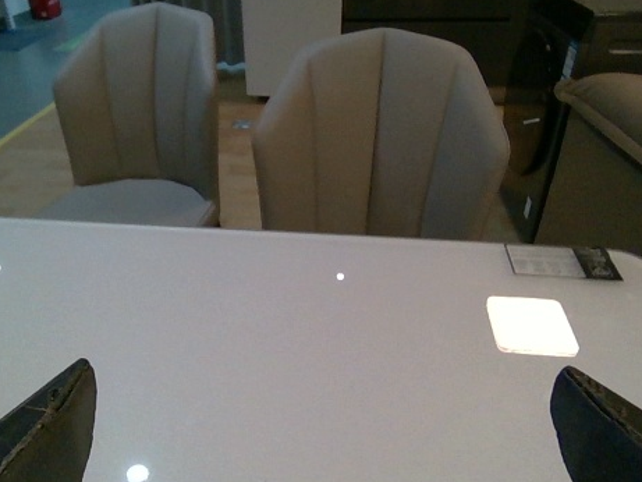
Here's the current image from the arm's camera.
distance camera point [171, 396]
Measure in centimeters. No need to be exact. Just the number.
55

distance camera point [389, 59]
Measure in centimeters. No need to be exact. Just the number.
103

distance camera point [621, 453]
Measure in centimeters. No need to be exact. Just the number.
8

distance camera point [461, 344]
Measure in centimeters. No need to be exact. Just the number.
64

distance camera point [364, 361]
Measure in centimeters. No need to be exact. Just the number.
61

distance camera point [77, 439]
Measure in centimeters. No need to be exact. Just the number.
9

